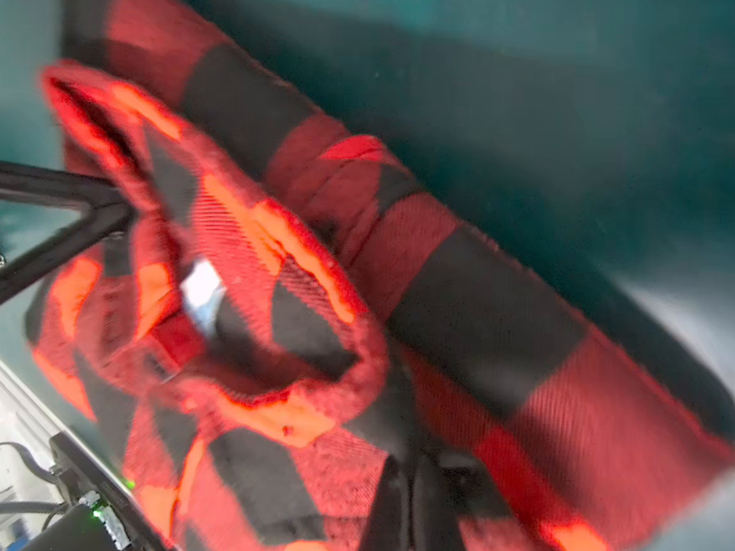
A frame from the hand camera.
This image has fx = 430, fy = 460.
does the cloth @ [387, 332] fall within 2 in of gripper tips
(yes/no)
Yes.
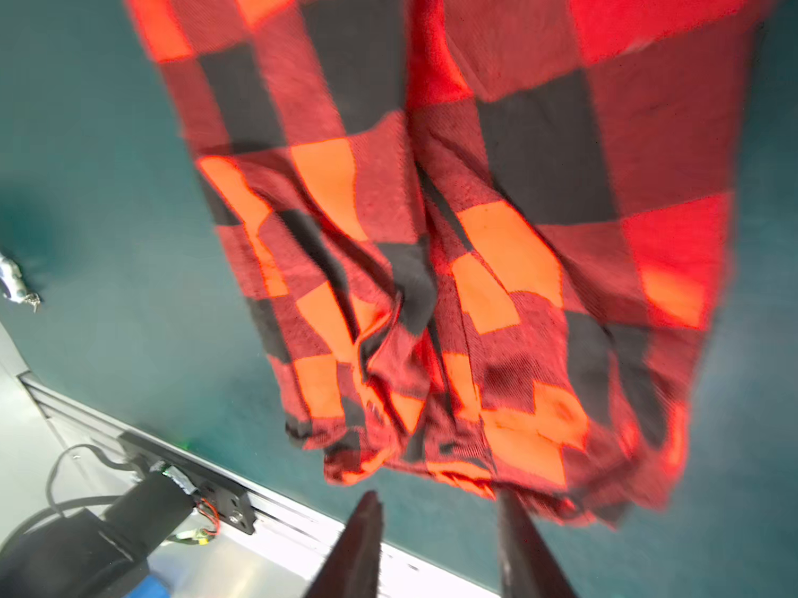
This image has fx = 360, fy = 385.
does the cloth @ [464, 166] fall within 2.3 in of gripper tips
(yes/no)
No.
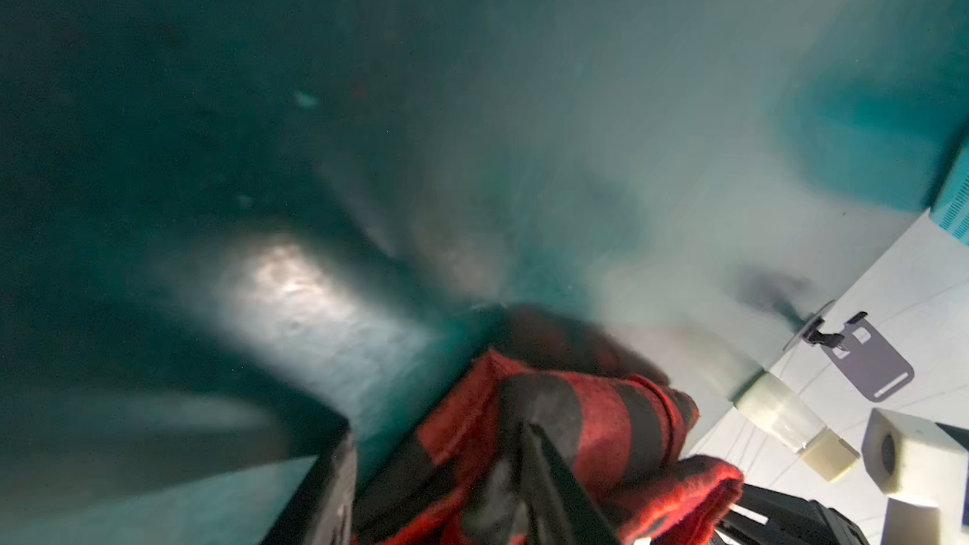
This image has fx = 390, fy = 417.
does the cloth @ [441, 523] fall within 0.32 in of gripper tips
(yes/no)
No.
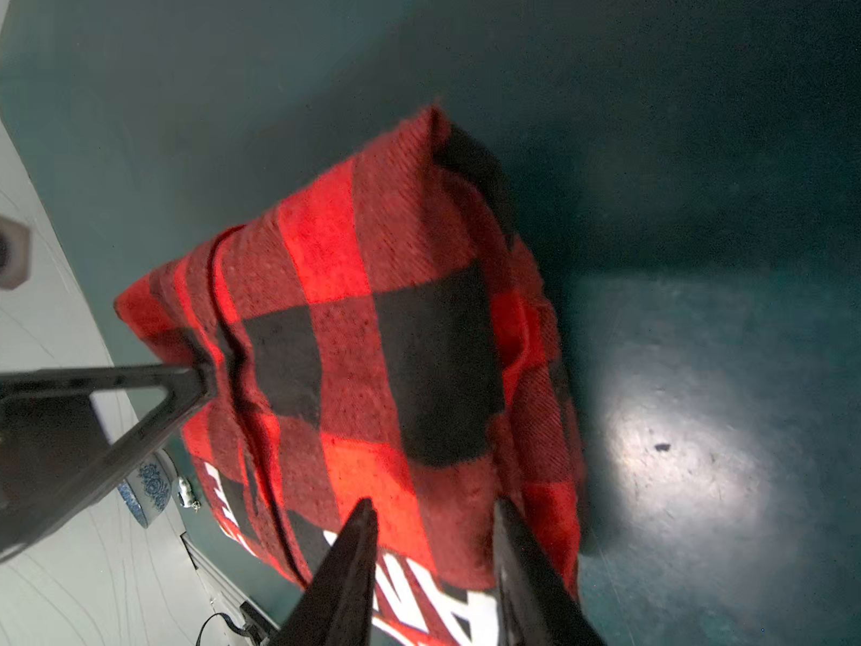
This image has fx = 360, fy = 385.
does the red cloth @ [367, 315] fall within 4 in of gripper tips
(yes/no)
Yes.
